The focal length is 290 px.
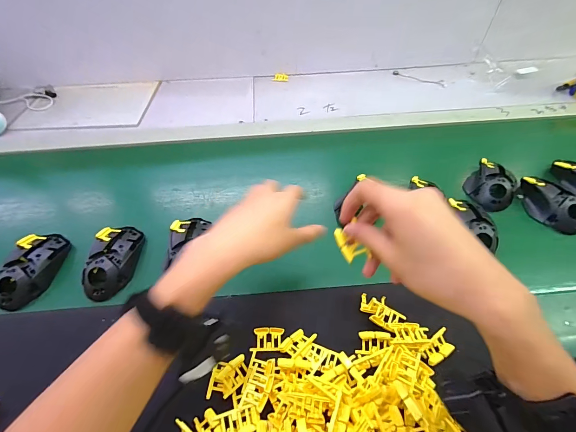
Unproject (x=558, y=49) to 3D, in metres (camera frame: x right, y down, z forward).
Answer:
(0.728, -0.449, 0.791)

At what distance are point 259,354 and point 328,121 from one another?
0.52 metres

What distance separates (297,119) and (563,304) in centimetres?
56.9

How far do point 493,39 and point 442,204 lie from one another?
997mm

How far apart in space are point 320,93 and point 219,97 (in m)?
0.26

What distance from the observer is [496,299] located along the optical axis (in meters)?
0.20

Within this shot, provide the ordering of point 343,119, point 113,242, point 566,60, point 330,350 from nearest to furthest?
point 330,350 → point 113,242 → point 343,119 → point 566,60

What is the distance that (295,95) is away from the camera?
2.485 ft

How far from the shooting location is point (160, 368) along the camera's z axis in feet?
0.82

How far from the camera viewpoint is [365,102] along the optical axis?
0.75m

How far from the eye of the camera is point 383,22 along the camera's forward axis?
2.438 ft

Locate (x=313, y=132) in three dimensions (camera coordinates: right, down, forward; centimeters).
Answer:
(5.7, -18.4, 65.1)

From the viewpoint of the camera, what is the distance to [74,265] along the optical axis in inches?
18.17

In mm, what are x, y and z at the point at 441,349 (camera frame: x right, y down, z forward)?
(179, 155, 342)

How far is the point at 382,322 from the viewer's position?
358mm

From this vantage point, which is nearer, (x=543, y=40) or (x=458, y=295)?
(x=458, y=295)

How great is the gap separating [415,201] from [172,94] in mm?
721

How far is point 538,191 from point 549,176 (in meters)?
0.10

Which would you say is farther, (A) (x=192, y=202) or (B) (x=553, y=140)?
(B) (x=553, y=140)

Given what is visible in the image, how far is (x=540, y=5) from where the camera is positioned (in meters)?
0.80

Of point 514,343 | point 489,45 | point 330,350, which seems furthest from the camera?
point 489,45

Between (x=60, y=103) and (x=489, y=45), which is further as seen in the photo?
(x=489, y=45)

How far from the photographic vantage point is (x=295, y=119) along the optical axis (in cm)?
69.1
